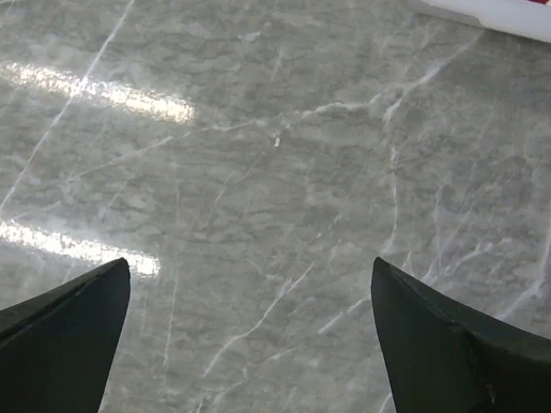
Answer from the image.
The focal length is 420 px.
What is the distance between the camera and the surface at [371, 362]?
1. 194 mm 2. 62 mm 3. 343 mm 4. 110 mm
3
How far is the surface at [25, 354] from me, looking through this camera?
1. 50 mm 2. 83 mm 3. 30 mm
2
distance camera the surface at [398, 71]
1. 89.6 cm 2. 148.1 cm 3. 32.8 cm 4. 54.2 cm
3
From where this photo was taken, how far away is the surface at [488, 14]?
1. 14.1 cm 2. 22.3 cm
2
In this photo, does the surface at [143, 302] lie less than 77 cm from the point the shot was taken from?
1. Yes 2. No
1
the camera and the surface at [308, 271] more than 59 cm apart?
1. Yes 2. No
2
